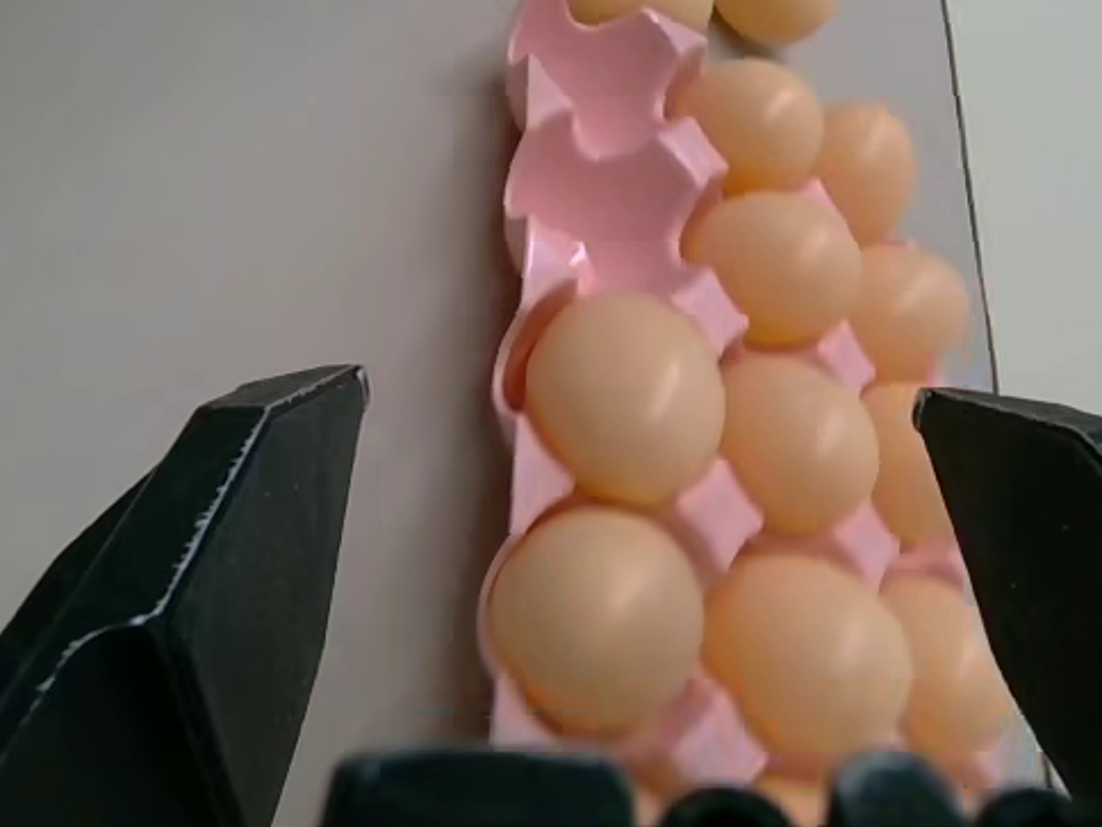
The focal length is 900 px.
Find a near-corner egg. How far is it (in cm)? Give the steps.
Position in the image: (804, 645)
Edge pixels: (739, 704), (878, 601)
Span in pixels = √((878 − 739)² + (704 − 601)²) = 173 px
Physical span ≈ 3.4 cm
Distance from the camera = focal length × physical span ÷ span in pixels = 900 × 3.4 ÷ 173 = 17.7 cm
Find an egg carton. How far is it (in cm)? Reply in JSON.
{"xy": [611, 178], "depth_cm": 21.4}
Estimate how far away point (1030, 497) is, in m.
0.082
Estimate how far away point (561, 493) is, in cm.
16.8
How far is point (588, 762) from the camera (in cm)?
5.0
